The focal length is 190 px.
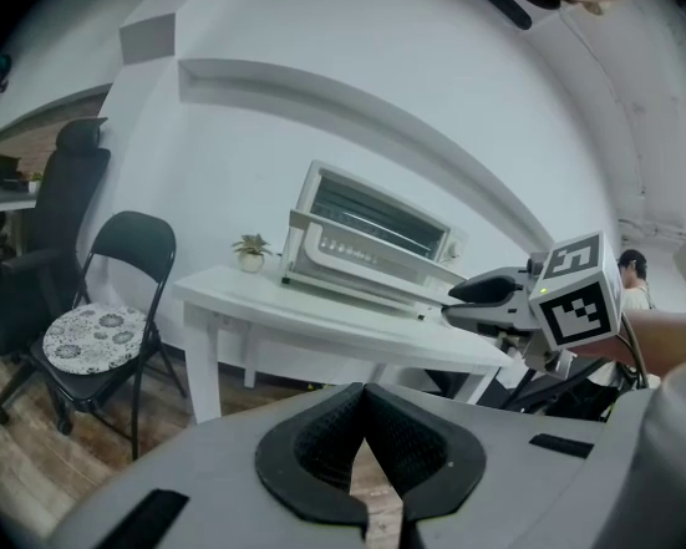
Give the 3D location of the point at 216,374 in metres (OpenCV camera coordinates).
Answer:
(-0.295, 0.220, 0.354)

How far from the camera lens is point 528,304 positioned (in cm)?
13.5

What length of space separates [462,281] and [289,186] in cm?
77.2

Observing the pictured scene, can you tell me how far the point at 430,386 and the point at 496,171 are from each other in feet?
4.738

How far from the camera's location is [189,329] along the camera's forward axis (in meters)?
0.287

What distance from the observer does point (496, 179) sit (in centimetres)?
74.7

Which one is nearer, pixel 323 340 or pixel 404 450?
pixel 404 450

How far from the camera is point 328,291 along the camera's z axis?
473mm

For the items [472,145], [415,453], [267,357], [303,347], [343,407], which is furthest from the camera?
[267,357]

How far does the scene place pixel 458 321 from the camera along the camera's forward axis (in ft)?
0.664

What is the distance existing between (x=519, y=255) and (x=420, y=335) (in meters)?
1.321

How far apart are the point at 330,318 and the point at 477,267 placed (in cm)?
108.7

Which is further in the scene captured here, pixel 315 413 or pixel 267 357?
pixel 267 357

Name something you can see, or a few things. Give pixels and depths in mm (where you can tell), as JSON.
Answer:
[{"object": "white table", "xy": [280, 315], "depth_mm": 275}, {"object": "small potted plant", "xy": [253, 250], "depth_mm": 404}, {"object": "black folding chair", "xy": [137, 239]}, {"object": "office chair", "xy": [30, 260]}, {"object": "white toaster oven", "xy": [372, 237]}]

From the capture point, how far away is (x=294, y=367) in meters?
0.963

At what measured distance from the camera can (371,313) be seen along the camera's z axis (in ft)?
1.414

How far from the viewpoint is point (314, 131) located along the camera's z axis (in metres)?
0.732

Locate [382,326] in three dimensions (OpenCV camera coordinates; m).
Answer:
(0.081, 0.107, 0.369)
